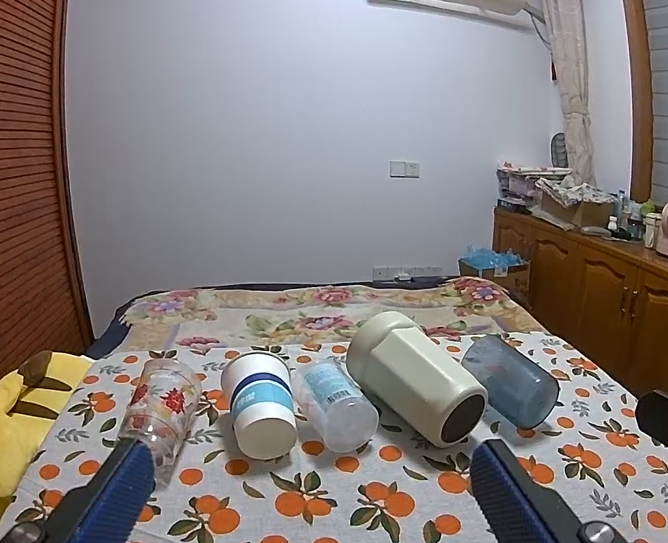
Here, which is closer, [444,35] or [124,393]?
[124,393]

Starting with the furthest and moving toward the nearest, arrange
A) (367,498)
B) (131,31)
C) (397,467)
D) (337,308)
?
(131,31)
(337,308)
(397,467)
(367,498)

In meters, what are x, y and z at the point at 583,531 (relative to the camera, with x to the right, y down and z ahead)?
(0.052, 0.051, 0.064)

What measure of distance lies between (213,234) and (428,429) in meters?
2.08

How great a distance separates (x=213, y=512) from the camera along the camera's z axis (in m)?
0.28

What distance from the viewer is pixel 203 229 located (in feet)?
7.35

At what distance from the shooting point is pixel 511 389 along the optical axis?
381mm

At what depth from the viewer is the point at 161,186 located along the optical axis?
2137mm

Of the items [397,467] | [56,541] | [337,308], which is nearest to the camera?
[56,541]

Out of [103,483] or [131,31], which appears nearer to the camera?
[103,483]

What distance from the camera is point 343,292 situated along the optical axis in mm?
1598

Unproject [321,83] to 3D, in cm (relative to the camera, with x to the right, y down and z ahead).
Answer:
(-5.7, -101.6, 213.8)

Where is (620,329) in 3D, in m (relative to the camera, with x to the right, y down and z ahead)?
(1.174, 0.196, 1.445)

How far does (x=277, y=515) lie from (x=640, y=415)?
0.26m

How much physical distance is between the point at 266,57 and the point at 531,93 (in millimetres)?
1596

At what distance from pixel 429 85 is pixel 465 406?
2.26m

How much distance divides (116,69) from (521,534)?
2490 mm

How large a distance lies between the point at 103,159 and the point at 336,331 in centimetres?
169.3

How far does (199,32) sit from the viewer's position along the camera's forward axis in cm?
194.4

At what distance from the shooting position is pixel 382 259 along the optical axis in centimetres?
246.5

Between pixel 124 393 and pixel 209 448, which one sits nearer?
pixel 209 448

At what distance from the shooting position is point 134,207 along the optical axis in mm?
2138

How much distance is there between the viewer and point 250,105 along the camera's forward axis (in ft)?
6.92
